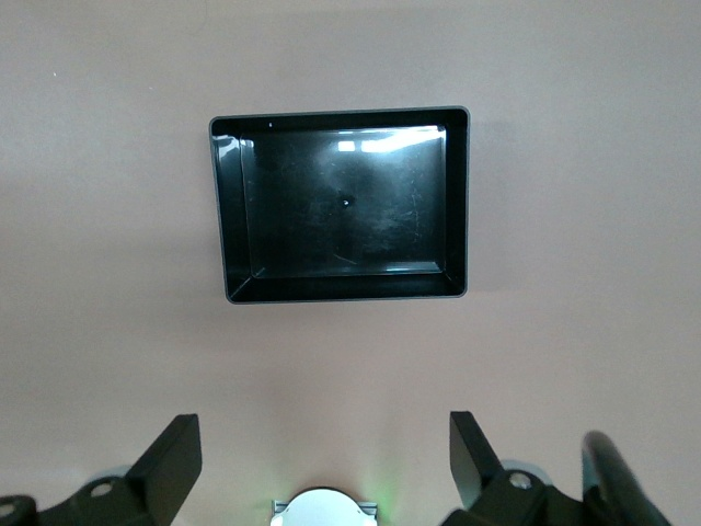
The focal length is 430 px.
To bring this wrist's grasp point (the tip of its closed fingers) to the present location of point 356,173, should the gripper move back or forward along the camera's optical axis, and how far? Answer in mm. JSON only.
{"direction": "forward", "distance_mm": 464}

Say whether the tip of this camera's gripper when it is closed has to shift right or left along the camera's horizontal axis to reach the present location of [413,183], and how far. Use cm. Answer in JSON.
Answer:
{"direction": "right", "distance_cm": 10.0}

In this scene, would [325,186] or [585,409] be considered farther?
[585,409]

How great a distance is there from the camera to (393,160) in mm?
621

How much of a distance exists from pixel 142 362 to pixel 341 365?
33.3 centimetres

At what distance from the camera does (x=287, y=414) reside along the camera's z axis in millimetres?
716

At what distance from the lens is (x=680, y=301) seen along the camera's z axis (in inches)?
25.48

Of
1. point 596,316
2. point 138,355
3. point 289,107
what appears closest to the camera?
point 289,107

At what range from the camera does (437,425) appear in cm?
70.9

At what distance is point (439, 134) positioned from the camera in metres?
0.610

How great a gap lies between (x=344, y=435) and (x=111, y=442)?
41.5cm

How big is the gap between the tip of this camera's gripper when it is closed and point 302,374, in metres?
0.554

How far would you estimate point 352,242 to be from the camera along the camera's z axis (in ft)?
2.131

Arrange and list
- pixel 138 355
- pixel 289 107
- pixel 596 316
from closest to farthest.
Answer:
pixel 289 107 → pixel 596 316 → pixel 138 355

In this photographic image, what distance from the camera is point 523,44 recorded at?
580 mm

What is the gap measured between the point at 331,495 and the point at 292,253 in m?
0.428

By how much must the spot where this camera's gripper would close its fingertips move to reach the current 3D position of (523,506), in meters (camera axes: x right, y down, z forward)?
(0.049, -0.005, -0.070)

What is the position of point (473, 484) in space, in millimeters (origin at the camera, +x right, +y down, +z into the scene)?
(34, 62, 119)

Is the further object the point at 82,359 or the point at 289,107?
the point at 82,359

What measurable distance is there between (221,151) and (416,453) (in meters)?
0.574

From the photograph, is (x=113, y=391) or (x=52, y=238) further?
(x=113, y=391)

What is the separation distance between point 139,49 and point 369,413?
65.9 centimetres

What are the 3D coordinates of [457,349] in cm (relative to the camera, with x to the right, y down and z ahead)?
(16.7, 13.5, 67.9)

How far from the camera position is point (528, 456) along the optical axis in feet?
2.343

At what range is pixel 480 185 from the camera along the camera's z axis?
0.624 m

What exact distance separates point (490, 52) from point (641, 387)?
574 millimetres

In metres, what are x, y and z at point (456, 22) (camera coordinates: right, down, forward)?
(0.141, -0.333, 0.578)
